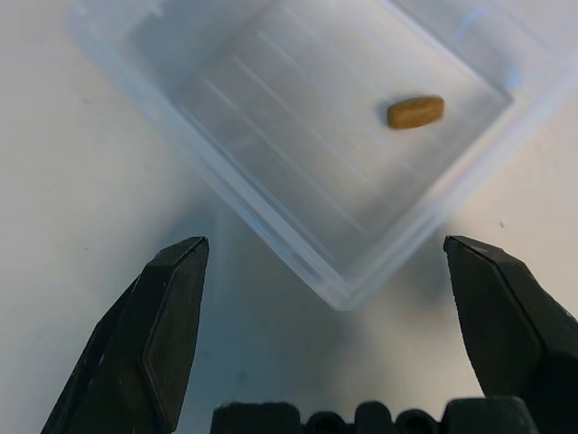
(1) How far apart, point to point, are the medicine located at (417, 112) and the point at (380, 359)? Roughly is fine.
Solution: 84 mm.
(2) the point at (247, 72) further from lens than the point at (368, 294)
Solution: Yes.
(3) What's the z-distance of the medicine located at (417, 112) from the camera? Roughly is fine.
Solution: 142 mm.
(4) What distance separates the point at (413, 89) from the point at (280, 161)? Roughly is fine.
Solution: 54 mm.
(5) Let me know the depth of the point at (534, 311). Roughly is fine.
Solution: 82 mm.
